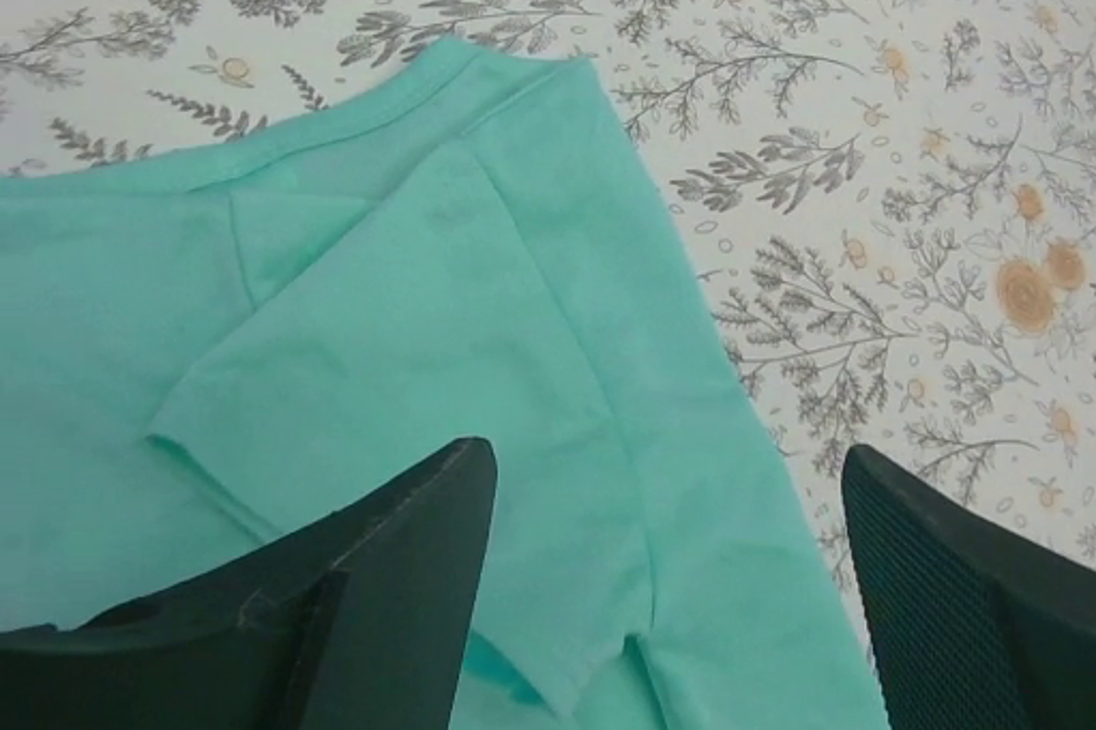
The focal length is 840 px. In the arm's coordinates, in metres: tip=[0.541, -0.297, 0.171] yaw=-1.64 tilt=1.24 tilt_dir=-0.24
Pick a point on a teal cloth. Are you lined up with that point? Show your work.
Teal cloth: pixel (260, 323)
Spot straight below the gripper: (458, 539)
Gap right in the image ≈ -0.070 m
Gap up in the image ≈ 0.063 m
Image right, in the arm's axes = (cos(yaw), sin(yaw)) = (cos(-1.64), sin(-1.64)) = (-0.069, -0.998)
Image up, in the arm's axes = (-sin(yaw), cos(yaw)) = (0.998, -0.069)
Move = gap right × image right + gap up × image up = -0.070 × (-0.069, -0.998) + 0.063 × (0.998, -0.069) = (0.068, 0.066) m
Goal = tip + move = (0.541, -0.297) + (0.068, 0.066) = (0.609, -0.231) m
Distance to move = √(0.068² + 0.066²) = 0.095 m
Lined up (within 0.02 m)? 0.095 ≥ 0.02, so no
